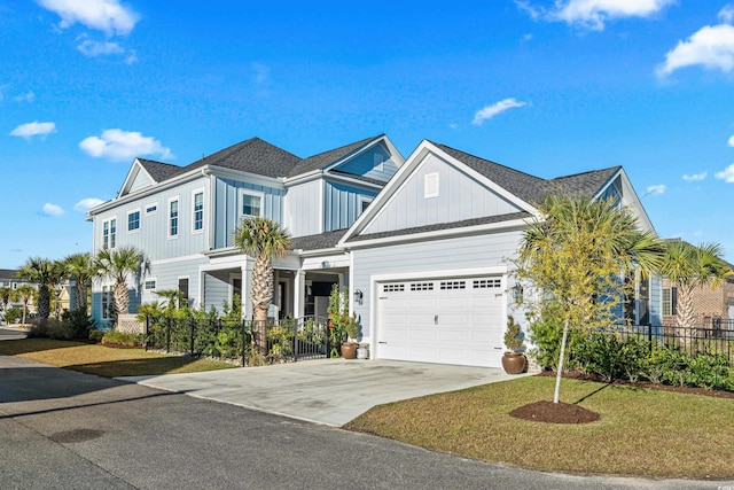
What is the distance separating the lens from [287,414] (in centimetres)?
988

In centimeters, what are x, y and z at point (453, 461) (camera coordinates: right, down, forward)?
(104, 259, 693)

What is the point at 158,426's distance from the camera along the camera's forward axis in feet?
28.9

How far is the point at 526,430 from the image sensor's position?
828 centimetres

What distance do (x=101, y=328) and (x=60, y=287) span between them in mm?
32985

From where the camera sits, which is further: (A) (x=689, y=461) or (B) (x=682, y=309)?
(B) (x=682, y=309)

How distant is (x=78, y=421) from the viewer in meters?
9.13

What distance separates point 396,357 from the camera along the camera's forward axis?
17.7 m

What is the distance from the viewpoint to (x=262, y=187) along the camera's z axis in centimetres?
2536

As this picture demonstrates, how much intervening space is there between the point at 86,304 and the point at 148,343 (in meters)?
10.7

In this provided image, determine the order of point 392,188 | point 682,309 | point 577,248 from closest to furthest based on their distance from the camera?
1. point 577,248
2. point 682,309
3. point 392,188

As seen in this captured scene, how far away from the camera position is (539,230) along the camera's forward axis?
11.4 m

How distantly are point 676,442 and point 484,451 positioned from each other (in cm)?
257

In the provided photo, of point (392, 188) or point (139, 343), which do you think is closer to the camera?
point (392, 188)

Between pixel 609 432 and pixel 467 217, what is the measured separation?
8.99 m

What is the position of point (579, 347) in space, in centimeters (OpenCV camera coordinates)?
(480, 230, 1309)

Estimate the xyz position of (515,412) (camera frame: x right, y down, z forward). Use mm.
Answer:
(2414, 2721, 9422)

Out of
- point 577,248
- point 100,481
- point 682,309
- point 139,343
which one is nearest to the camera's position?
point 100,481

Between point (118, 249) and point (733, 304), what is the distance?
121ft

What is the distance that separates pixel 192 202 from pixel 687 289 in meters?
18.7

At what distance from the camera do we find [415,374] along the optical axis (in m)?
14.4

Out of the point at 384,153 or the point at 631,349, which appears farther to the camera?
the point at 384,153

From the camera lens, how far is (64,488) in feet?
19.0
